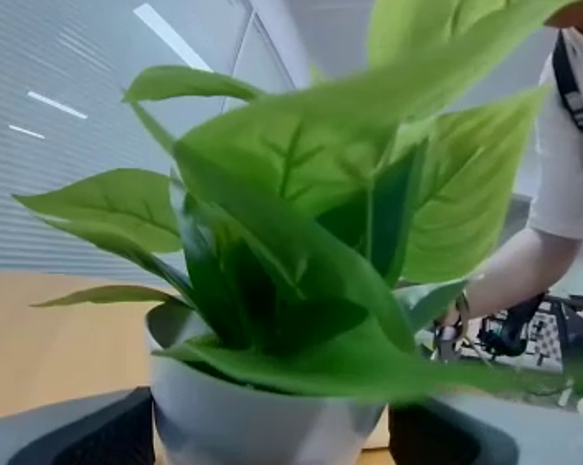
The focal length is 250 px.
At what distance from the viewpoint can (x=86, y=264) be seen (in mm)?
675

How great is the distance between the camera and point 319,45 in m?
2.602

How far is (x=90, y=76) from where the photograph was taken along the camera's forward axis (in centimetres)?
60.8

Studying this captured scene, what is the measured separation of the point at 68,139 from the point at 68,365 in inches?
29.76

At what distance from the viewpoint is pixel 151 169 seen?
0.906 metres

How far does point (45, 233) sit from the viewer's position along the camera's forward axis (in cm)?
54.2

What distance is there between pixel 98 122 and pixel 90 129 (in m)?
0.040

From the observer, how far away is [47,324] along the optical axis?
21.5 cm

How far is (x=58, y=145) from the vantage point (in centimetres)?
55.8

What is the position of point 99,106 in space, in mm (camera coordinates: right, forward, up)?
(-615, 664, 439)

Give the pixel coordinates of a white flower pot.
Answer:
(241, 444)

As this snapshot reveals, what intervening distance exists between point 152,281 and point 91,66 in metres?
0.838

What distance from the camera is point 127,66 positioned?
73.1 cm

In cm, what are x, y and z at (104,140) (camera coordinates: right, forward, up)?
(-61.5, 70.4, 32.8)
